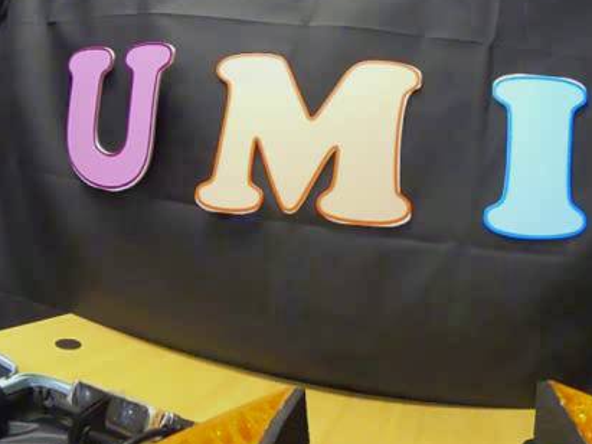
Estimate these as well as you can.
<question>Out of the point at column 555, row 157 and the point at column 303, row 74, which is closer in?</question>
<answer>the point at column 555, row 157</answer>
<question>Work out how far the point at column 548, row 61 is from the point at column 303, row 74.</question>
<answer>44.5 centimeters</answer>
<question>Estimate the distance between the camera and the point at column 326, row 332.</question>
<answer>79.6 centimeters</answer>
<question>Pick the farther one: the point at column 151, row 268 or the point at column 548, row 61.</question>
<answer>the point at column 151, row 268</answer>
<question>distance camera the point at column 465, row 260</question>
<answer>72.7 centimeters</answer>
